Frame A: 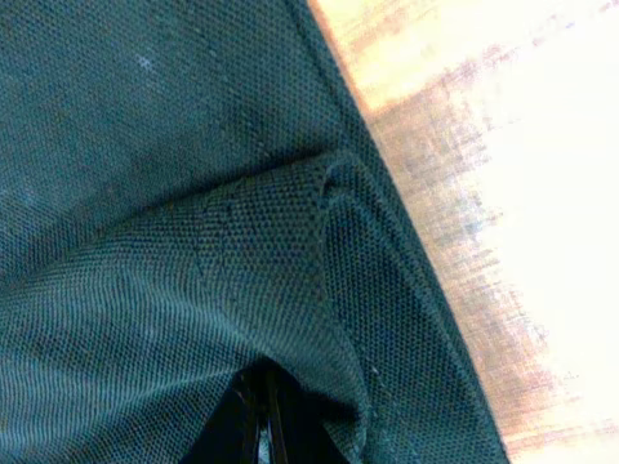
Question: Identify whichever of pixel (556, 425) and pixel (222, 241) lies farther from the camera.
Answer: pixel (556, 425)

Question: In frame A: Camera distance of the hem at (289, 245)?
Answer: roughly 78 millimetres

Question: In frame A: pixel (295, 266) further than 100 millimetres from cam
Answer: no

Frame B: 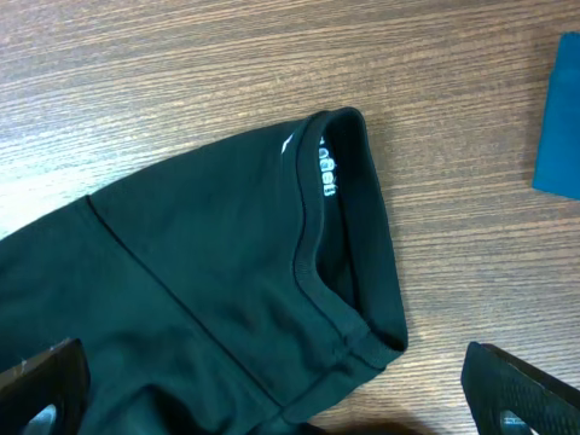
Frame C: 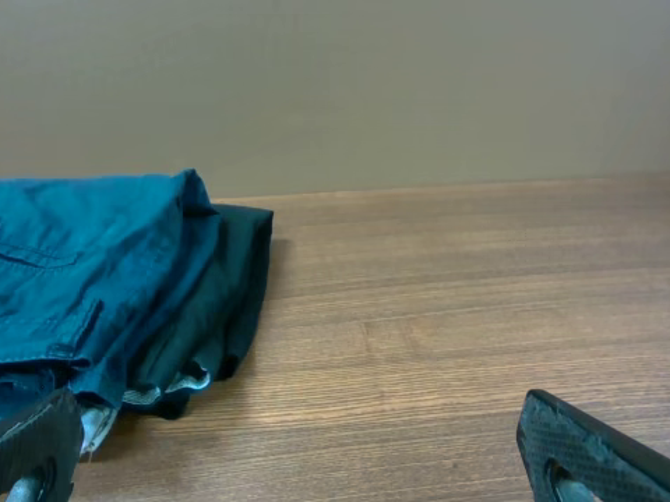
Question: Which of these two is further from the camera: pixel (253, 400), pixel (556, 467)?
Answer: pixel (253, 400)

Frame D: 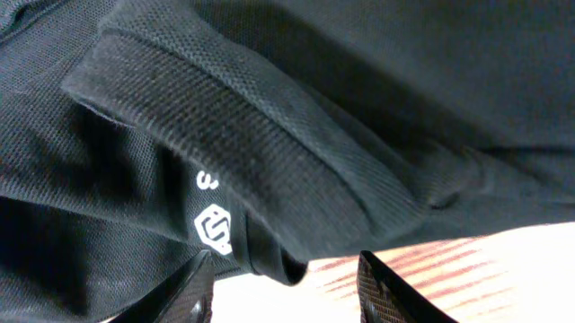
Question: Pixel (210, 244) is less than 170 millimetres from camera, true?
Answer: yes

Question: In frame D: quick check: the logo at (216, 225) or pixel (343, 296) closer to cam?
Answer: the logo at (216, 225)

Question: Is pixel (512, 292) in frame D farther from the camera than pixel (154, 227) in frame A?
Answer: yes

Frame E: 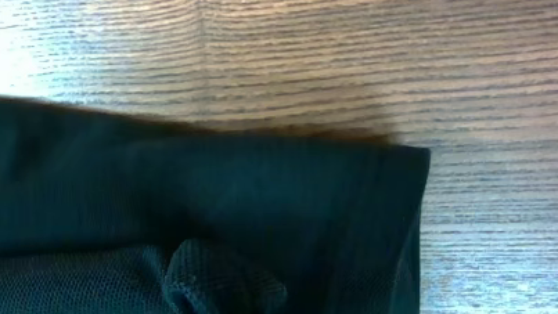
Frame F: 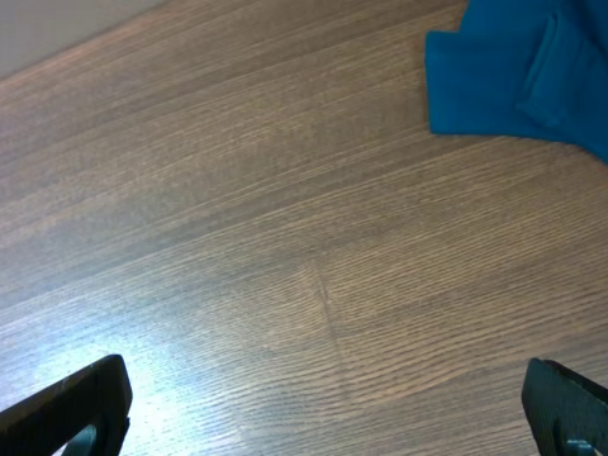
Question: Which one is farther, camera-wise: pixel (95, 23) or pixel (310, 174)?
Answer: pixel (95, 23)

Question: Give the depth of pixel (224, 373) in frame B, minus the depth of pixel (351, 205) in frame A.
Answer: 137 millimetres

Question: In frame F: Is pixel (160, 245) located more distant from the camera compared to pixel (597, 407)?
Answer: yes

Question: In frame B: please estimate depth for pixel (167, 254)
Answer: roughly 228 millimetres

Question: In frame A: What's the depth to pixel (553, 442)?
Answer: roughly 106 millimetres

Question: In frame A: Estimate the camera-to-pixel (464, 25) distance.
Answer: roughly 69 millimetres

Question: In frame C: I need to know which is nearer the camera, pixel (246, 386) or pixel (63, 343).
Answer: pixel (63, 343)

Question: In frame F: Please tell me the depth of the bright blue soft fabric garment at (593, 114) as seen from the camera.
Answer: roughly 251 millimetres

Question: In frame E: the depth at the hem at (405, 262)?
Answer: roughly 169 millimetres

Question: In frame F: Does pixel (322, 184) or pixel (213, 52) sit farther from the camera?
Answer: pixel (213, 52)

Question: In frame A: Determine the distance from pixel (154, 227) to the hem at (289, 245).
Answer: roughly 30 millimetres

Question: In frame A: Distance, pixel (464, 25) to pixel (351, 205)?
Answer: roughly 35 millimetres

